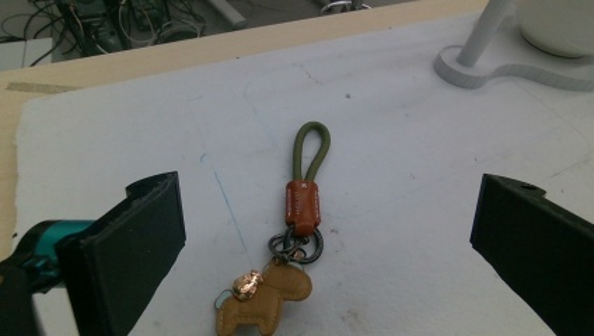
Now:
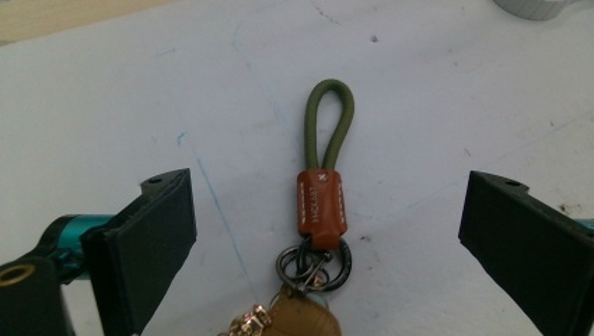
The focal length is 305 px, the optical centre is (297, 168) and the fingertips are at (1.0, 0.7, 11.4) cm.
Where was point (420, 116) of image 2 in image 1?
[379, 150]
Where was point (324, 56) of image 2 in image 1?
[310, 106]
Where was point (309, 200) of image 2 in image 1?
[294, 200]
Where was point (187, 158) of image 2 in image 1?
[207, 171]
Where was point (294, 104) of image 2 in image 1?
[287, 138]
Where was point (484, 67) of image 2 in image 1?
[427, 118]
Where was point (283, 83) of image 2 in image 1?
[279, 123]
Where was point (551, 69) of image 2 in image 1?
[477, 122]
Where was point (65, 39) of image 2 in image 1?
[121, 87]
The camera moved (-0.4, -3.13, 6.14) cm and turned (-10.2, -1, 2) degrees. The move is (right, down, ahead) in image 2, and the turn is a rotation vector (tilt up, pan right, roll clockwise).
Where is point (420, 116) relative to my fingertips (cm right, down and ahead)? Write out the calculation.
Match in image 1: (379, 150)
Lens distortion: small
Without the rotation = (379, 150) rotated by (10.2, 1, -2) degrees = (385, 91)
Parallax in x = 385 - 420 = -35 px
Pixels from centre = 385 - 297 = 88 px
Depth = (focal length * move right - pixels from centre * move ahead) / parallax = (305 * (-0.4) - 88 * 6.14) / (-35) = (-122 - 540.32) / (-35) = -662.32 / (-35) = 18.9 cm
Right of the camera = (x - centre x) * depth / focal length = (420 - 297) * 18.9 / 305 = 7.6 cm
Down from the camera = (y - centre y) * depth / focal length = (116 - 168) * 18.9 / 305 = -3.2 cm
From the fingertips = (right, down, depth) - fingertips = (7.6, -3.2, 18.9) - (1.0, 0.7, 11.4) = (6.6, -3.9, 7.5) cm
Between the fingers? no
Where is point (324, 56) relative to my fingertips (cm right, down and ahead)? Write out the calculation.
Match in image 1: (310, 106)
Lens distortion: small
Without the rotation = (310, 106) rotated by (10.2, 1, -2) degrees = (313, 46)
Parallax in x = 313 - 324 = -11 px
Pixels from centre = 313 - 297 = 16 px
Depth = (focal length * move right - pixels from centre * move ahead) / parallax = (305 * (-0.4) - 16 * 6.14) / (-11) = (-122 - 98.24) / (-11) = -220.24 / (-11) = 20.0 cm
Right of the camera = (x - centre x) * depth / focal length = (324 - 297) * 20.0 / 305 = 1.8 cm
Down from the camera = (y - centre y) * depth / focal length = (56 - 168) * 20.0 / 305 = -7.3 cm
From the fingertips = (right, down, depth) - fingertips = (1.8, -7.3, 20.0) - (1.0, 0.7, 11.4) = (0.8, -8.0, 8.6) cm
Between the fingers? no
